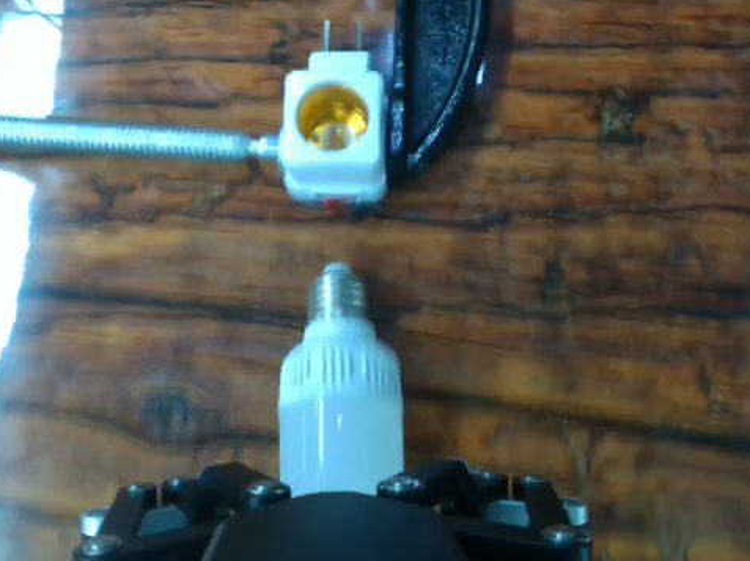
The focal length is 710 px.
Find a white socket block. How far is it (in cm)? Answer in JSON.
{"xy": [327, 175], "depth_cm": 28.5}
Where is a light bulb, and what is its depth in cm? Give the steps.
Position in the image: (340, 388)
Endpoints: (281, 380), (399, 377)
Size in the image = sqrt((399 - 281)^2 + (380 - 377)^2) = 118 px
Physical size: about 4.6 cm
Depth = focal length * physical size / size in the image = 710 * 4.6 / 118 = 27.7 cm
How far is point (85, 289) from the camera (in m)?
0.325
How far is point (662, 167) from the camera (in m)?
0.314
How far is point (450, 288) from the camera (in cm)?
31.5
